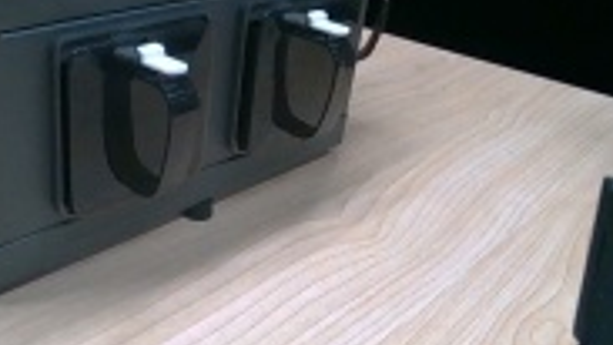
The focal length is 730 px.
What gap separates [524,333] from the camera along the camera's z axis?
0.39 meters

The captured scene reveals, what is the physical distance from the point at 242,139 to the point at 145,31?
0.12 m

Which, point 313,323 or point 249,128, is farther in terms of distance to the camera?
point 249,128

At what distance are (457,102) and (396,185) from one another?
0.22m

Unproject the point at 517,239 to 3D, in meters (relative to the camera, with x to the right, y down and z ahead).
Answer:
(0.127, 0.042, 0.487)

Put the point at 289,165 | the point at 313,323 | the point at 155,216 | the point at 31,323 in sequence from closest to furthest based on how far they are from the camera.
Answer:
the point at 31,323, the point at 313,323, the point at 155,216, the point at 289,165

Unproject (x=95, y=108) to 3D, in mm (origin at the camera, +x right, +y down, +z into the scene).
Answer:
(-102, -31, 340)

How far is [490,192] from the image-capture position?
1.788ft

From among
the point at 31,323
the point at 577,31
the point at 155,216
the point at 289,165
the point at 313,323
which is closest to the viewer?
the point at 31,323

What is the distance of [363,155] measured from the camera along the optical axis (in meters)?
0.58

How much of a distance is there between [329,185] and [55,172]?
223mm

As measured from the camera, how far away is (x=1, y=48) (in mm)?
292

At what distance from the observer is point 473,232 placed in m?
0.48

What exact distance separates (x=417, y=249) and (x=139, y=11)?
0.22m

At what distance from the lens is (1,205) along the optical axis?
0.32 meters

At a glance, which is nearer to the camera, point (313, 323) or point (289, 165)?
point (313, 323)

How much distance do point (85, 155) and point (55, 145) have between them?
0.02 m

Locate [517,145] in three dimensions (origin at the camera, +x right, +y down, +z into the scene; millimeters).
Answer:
(168, -22, 642)

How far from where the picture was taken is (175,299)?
1.204 ft

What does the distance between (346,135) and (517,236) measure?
0.17m

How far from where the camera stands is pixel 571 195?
0.56 metres

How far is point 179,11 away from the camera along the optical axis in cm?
36.7
